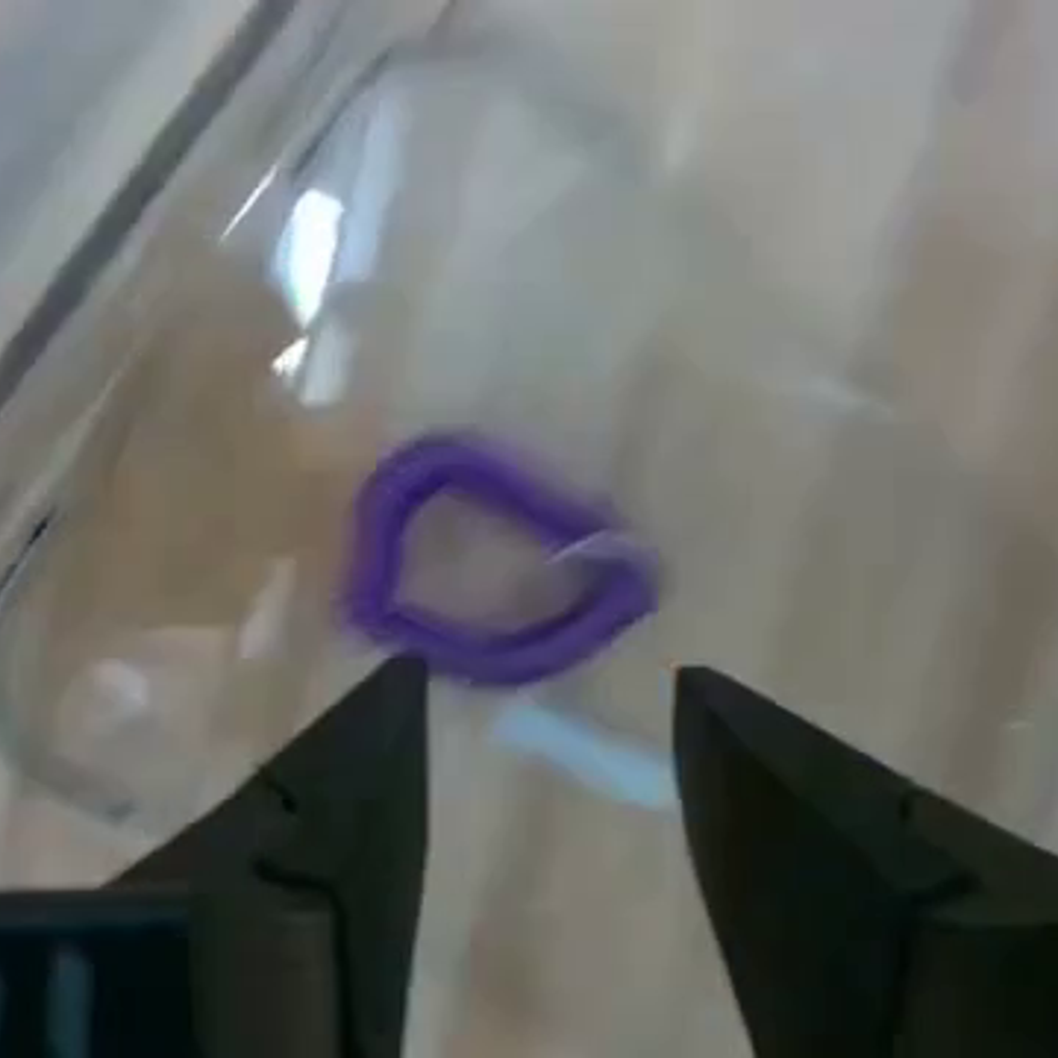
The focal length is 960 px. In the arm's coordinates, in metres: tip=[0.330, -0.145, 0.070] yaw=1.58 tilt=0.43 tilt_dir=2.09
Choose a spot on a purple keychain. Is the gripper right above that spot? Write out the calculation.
Purple keychain: at (442, 465)
Where the gripper would land: (403, 600)
Offset right in the picture ≈ 0.007 m
Offset up in the picture ≈ 0.024 m
Picture right, in the arm's axes = (cos(yaw), sin(yaw)) = (cos(1.58), sin(1.58)) = (-0.009, 1.000)
Picture up, in the arm's axes = (-sin(yaw), cos(yaw)) = (-1.000, -0.009)
Move = offset right × picture right + offset up × picture up = 0.007 × (-0.009, 1.000) + 0.024 × (-1.000, -0.009) = (-0.024, 0.007) m
Target = tip + move = (0.330, -0.145) + (-0.024, 0.007) = (0.306, -0.138) m
Length of the move = √((-0.024)² + 0.007²) = 0.025 m
Lined up (within 0.02 m)? 0.025 ≥ 0.02, so no
